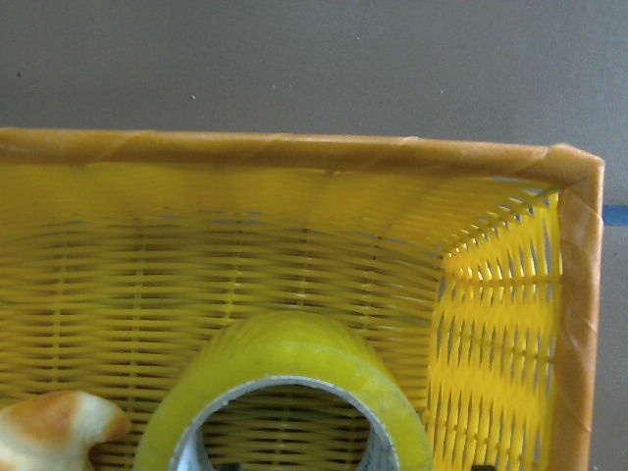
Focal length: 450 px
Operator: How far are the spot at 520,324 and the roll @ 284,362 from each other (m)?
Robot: 0.092 metres.
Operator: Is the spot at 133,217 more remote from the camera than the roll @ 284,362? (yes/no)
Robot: Yes.
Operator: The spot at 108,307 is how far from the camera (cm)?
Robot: 20.5 centimetres.
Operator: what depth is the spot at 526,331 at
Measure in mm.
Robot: 171 millimetres.
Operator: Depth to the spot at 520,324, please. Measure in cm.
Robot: 17.4 centimetres.
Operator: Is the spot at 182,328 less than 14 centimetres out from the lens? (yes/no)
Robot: No.
